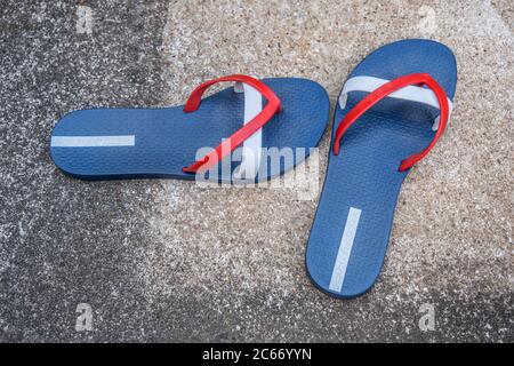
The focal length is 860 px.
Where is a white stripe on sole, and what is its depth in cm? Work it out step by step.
Position in the image: (345, 249)
Edges: (334, 291), (355, 208)
Size in pixels = sqrt((355 - 334)**2 + (291 - 208)**2) = 86 px
True size ~ 7.7 cm
Distance = focal length * true size / size in pixels = 860 * 7.7 / 86 = 77.0 cm
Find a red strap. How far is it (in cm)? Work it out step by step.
Position in the image: (383, 95)
Edges: (337, 127), (447, 100)
Size in pixels = sqrt((447 - 337)**2 + (127 - 100)**2) = 113 px
True size ~ 10.1 cm
Distance = focal length * true size / size in pixels = 860 * 10.1 / 113 = 76.9 cm
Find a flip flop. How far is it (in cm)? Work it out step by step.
Position in the image: (199, 135)
Edges: (50, 153), (327, 117)
Size in pixels = sqrt((327 - 50)**2 + (153 - 117)**2) = 279 px
True size ~ 26.1 cm
Distance = focal length * true size / size in pixels = 860 * 26.1 / 279 = 80.5 cm
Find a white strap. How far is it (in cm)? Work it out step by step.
Position in the image: (398, 94)
Edges: (345, 84), (452, 105)
Size in pixels = sqrt((452 - 345)**2 + (105 - 84)**2) = 109 px
True size ~ 10.1 cm
Distance = focal length * true size / size in pixels = 860 * 10.1 / 109 = 79.7 cm
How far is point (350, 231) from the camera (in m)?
0.782
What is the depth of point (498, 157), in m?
0.823
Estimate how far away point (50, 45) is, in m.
0.851
